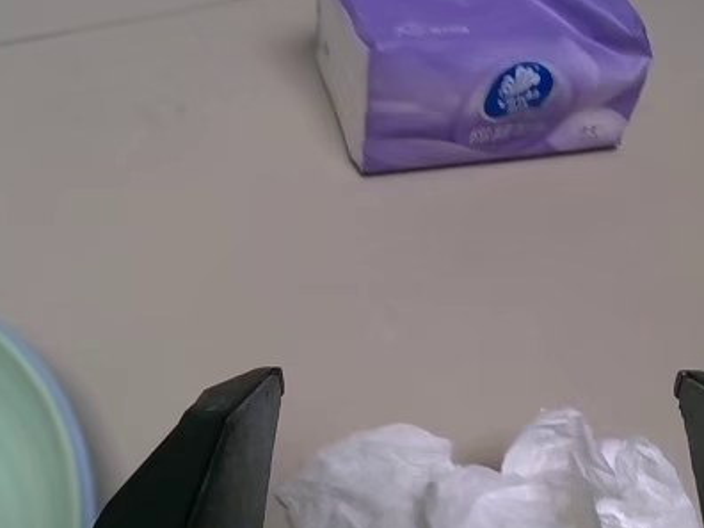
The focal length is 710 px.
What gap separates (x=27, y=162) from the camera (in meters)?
0.277

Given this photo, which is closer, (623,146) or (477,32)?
(477,32)

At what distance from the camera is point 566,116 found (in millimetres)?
279

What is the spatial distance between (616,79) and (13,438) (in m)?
0.240

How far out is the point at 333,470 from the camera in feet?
0.604

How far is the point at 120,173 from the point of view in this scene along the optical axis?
0.904ft

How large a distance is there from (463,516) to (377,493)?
0.130ft

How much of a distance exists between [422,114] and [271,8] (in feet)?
0.482

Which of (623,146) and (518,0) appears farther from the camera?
(623,146)

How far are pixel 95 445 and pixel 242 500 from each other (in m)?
0.114

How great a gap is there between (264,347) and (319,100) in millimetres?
137

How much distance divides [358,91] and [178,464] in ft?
0.647

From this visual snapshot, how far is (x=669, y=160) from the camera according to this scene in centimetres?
30.2

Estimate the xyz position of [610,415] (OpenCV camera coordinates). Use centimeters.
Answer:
(8.1, 4.7, 20.8)

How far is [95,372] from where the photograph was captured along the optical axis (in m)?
0.213

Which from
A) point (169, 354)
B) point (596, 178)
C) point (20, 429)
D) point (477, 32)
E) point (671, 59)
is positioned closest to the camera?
point (20, 429)

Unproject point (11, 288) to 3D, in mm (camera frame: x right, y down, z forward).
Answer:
(-109, 9, 234)

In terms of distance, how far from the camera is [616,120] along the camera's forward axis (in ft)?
0.947

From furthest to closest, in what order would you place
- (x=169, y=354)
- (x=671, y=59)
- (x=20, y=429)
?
1. (x=671, y=59)
2. (x=169, y=354)
3. (x=20, y=429)

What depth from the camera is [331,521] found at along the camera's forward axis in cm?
17.9

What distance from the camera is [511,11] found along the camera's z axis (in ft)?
0.861

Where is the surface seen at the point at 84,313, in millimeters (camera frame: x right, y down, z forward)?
(-84, 16, 228)
